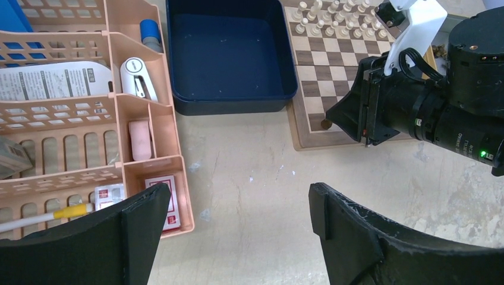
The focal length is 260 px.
To grasp the stapler at 135,79, the jaws have to slide left.
The camera is separated from the stapler at 135,79 by 331 millimeters.
